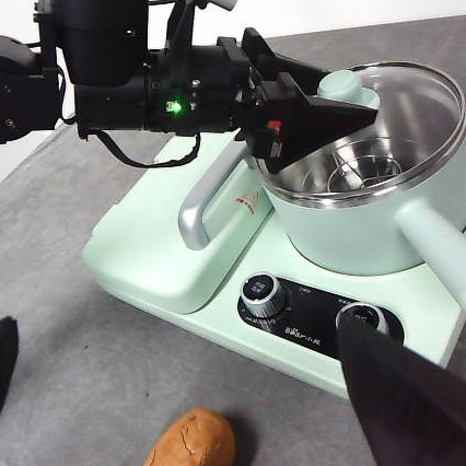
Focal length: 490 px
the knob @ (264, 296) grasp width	3.2 centimetres
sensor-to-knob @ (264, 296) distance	39.7 centimetres
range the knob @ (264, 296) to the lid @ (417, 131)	17.9 centimetres
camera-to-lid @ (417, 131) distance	39.4 centimetres
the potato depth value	36.8 centimetres
